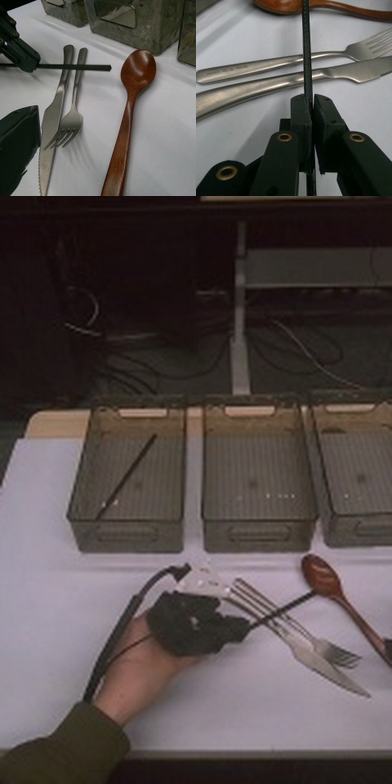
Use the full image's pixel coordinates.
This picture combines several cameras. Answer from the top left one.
- the black chopstick at (69, 66) camera depth: 222 mm
- nearer item, the surface at (146, 136) vs the surface at (4, 144): The surface at (4, 144)
- Distance (the surface at (143, 87), the black chopstick at (69, 66)): 94 mm
- the surface at (4, 144) ↔ the surface at (146, 136) distance: 122 mm
- camera range to the surface at (109, 87): 213 mm
- further back: the surface at (154, 146) or the surface at (158, 28): The surface at (158, 28)
- further back: the surface at (51, 18) or the surface at (143, 87): The surface at (51, 18)
